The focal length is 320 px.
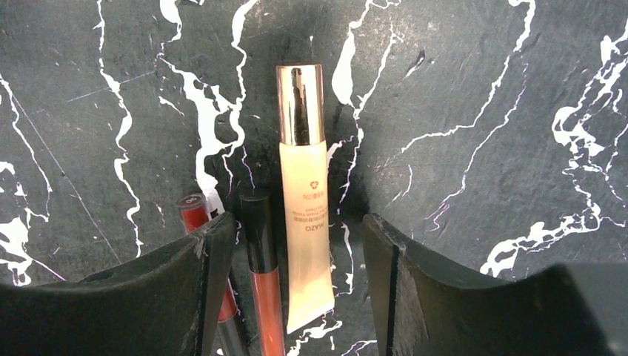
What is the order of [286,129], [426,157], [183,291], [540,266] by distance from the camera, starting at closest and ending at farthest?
[183,291], [286,129], [426,157], [540,266]

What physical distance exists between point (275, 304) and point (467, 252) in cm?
10.2

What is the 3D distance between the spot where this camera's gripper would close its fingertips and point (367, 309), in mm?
71

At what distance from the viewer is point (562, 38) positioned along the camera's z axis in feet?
0.413

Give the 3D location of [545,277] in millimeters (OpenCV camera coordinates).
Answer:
(28, 12, 39)

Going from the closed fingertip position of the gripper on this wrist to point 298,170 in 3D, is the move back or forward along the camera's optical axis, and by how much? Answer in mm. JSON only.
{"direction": "back", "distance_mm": 23}

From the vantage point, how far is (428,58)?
127 millimetres

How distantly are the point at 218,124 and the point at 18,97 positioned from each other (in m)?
0.079

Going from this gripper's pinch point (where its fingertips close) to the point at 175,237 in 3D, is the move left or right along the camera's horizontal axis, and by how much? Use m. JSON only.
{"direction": "left", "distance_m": 0.060}

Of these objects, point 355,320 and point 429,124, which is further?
point 355,320

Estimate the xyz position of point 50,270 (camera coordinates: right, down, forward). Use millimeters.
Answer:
(-133, 45, 160)

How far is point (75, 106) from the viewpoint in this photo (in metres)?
0.130

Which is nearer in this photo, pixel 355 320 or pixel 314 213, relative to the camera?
pixel 314 213

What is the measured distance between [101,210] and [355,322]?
143 millimetres

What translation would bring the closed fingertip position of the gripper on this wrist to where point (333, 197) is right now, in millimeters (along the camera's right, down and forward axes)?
(17, -10, 1)

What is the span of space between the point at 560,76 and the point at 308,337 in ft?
0.585

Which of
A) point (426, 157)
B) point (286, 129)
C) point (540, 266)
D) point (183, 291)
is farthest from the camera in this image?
point (540, 266)

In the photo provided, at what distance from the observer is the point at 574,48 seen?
0.418 feet

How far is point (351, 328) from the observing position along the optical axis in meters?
0.182

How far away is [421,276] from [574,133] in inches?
4.76

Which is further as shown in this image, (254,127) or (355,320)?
(355,320)

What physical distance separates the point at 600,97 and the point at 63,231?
0.250 meters

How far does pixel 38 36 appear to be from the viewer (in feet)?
0.392

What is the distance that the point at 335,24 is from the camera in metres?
0.121

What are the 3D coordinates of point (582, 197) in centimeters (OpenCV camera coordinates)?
(13.0, 0.8, 15.4)

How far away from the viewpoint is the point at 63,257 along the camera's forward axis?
15.8 centimetres

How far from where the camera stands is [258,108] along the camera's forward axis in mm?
133
